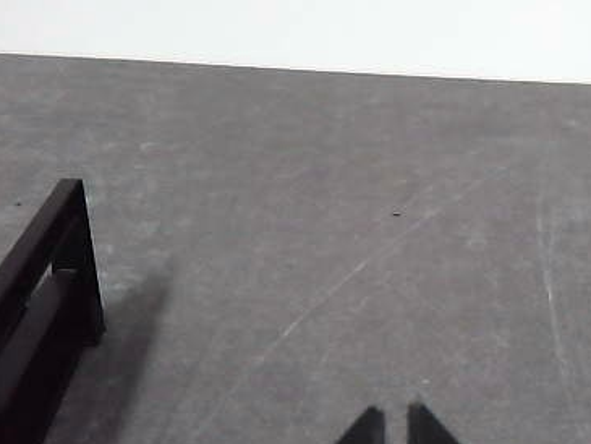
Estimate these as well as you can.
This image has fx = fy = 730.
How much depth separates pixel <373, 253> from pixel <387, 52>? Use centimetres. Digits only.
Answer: 27.1
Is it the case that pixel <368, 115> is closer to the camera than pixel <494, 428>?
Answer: No
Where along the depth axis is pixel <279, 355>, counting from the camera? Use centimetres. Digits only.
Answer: 33.5
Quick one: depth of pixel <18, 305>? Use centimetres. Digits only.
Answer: 25.5
